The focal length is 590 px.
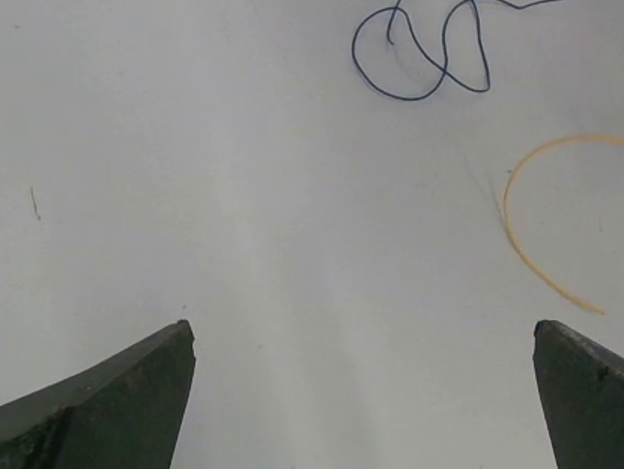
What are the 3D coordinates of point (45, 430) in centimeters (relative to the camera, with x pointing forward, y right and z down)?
(8.6, -3.8, 2.8)

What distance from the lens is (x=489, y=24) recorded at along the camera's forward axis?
1.598 feet

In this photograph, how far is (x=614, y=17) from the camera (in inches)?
19.74

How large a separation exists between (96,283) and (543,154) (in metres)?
0.34

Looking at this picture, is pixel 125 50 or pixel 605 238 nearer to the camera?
pixel 605 238

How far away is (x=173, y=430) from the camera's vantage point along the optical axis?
0.452ft

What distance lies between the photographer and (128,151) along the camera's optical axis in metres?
0.42

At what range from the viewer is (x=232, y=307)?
386mm

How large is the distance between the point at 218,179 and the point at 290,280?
0.09 meters

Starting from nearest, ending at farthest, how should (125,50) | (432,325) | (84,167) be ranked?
(432,325) → (84,167) → (125,50)

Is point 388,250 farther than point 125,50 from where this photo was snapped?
No

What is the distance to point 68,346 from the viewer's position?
1.221 ft

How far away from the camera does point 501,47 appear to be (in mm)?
479

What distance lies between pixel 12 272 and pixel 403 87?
30.3 centimetres

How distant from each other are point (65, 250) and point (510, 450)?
12.42 inches

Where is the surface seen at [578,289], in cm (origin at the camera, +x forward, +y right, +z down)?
(40.6, 19.2, 3.9)

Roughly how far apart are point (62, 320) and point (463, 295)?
261mm

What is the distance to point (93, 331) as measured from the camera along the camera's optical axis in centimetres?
37.6

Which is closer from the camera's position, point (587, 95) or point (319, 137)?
point (319, 137)

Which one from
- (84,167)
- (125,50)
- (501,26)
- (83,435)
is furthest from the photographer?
(501,26)

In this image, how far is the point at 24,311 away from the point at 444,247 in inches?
10.87

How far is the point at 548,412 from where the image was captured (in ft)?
0.44

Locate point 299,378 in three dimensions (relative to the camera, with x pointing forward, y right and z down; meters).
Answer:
(0.372, -0.007, 0.091)
